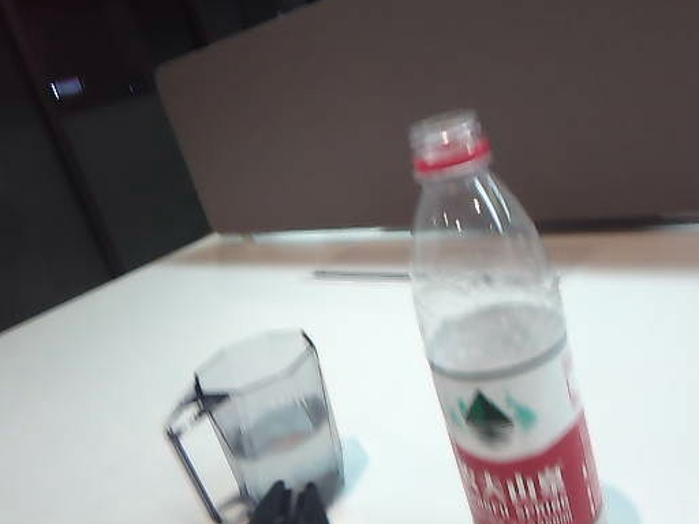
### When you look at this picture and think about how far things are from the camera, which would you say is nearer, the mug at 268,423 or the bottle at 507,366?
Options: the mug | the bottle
the bottle

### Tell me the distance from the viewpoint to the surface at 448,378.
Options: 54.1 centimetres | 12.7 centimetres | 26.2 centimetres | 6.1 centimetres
26.2 centimetres

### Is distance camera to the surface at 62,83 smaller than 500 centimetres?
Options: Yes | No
Yes

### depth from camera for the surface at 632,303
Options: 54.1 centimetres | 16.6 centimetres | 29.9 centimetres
54.1 centimetres

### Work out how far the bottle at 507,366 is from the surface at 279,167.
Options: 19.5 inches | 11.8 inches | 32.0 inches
32.0 inches

